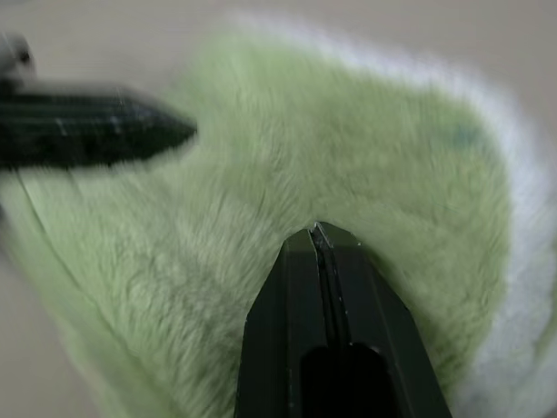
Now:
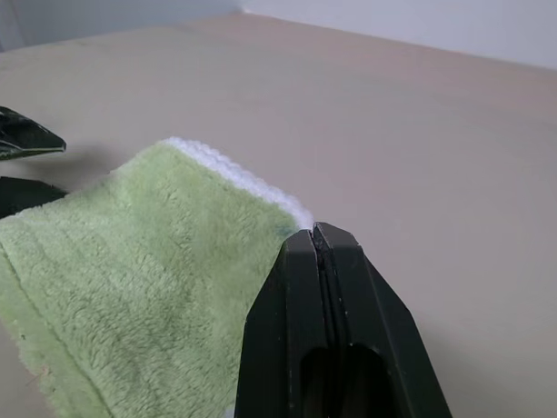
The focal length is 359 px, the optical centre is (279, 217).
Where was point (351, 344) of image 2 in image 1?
on the gripper
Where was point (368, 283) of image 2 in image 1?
on the gripper
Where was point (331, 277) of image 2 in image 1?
on the gripper
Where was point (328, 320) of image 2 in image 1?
on the gripper
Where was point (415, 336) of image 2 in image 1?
on the gripper
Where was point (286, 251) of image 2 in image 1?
on the gripper
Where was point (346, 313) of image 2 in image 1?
on the gripper
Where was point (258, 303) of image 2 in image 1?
on the gripper
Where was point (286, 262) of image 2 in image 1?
on the gripper
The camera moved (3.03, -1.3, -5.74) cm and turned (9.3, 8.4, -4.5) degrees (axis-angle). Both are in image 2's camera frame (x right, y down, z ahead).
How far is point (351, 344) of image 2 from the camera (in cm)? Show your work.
Same point in image 1: it moves with the camera, so can't triangulate
Estimated depth ≈ 5.8 cm
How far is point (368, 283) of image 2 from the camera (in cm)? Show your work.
Same point in image 1: it moves with the camera, so can't triangulate
Estimated depth ≈ 6.7 cm
